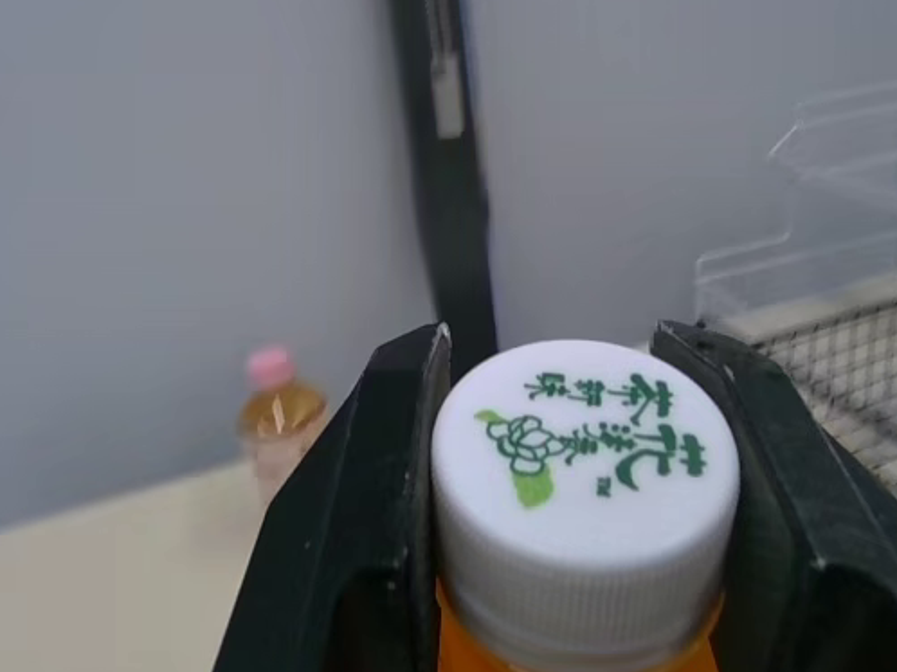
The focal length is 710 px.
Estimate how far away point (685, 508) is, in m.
0.064
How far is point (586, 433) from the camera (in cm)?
7.1
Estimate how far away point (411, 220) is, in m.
0.681
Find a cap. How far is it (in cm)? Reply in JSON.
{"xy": [586, 472], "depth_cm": 6.7}
